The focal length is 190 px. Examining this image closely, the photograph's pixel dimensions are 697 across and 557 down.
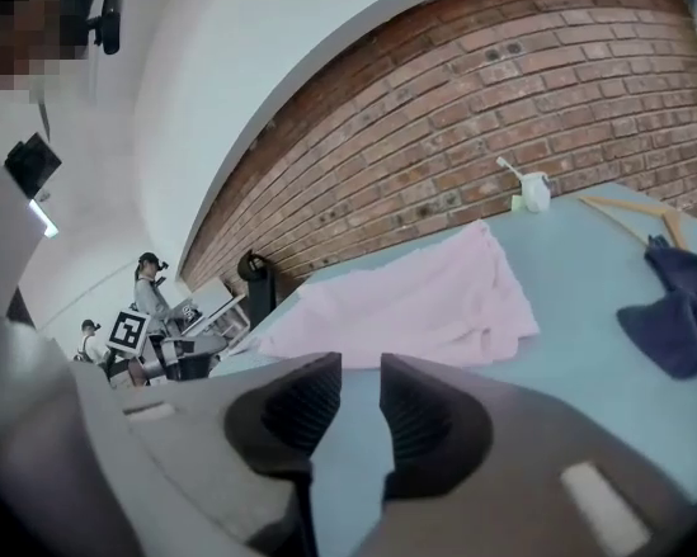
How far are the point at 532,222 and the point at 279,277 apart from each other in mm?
1221

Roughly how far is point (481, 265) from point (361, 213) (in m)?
0.496

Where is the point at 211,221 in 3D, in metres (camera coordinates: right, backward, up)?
(-1.056, -1.271, 0.413)

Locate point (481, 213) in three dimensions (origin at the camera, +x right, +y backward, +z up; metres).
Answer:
(0.410, -0.491, 0.194)

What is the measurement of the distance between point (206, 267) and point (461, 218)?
7.475 feet

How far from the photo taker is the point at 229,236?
1242 mm

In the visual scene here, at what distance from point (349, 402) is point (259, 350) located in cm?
31.7

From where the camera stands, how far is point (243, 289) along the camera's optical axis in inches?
62.30

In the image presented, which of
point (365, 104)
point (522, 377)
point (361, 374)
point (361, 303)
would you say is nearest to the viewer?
point (522, 377)

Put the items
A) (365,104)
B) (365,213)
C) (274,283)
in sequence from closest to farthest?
(365,104), (365,213), (274,283)

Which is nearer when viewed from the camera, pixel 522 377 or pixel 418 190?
pixel 522 377

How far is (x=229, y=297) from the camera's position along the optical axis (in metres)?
1.618

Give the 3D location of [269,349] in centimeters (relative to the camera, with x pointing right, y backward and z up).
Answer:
(-18.3, -42.5, -16.6)

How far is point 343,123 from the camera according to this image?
52.8 cm

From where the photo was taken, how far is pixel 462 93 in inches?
12.97

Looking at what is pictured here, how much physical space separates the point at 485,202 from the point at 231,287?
1.987 m

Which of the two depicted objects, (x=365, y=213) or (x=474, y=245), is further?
(x=365, y=213)

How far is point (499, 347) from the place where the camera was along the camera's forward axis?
0.584 ft

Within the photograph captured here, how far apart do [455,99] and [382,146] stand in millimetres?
260

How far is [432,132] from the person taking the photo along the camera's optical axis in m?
0.433

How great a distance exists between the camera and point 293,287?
1166 mm

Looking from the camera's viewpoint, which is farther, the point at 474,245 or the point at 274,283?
the point at 274,283

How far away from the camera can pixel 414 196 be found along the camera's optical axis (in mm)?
565
